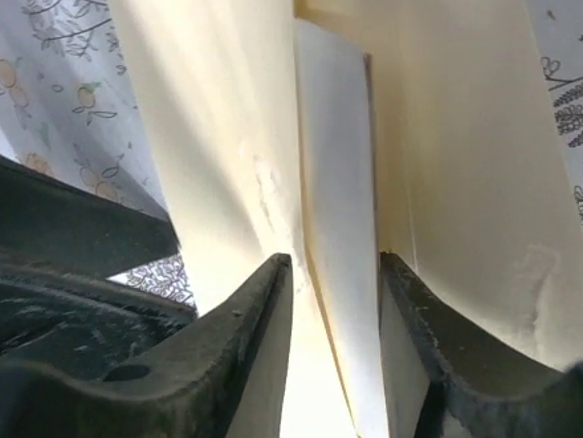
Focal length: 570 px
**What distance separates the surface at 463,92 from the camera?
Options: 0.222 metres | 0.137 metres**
0.137 metres

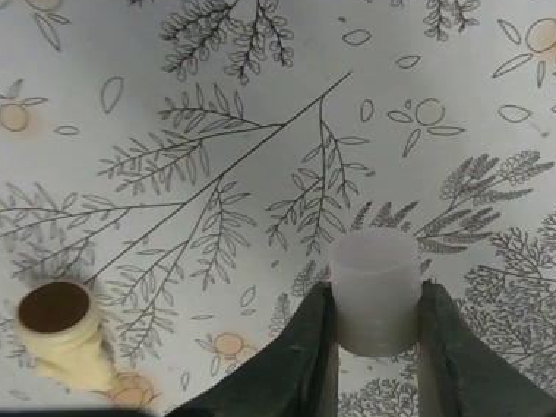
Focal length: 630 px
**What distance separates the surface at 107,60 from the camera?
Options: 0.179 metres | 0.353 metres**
0.179 metres

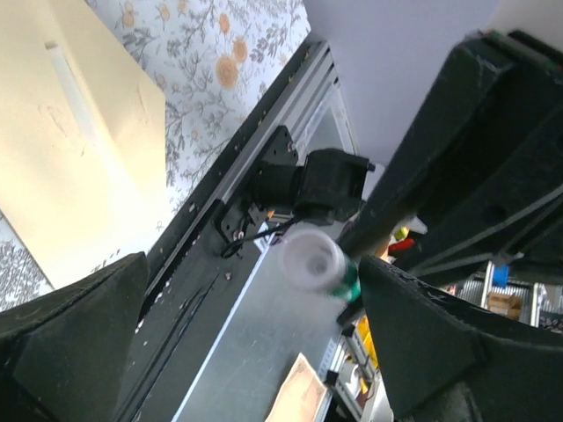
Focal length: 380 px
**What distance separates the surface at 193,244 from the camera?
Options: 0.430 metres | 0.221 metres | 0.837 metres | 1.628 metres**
0.430 metres

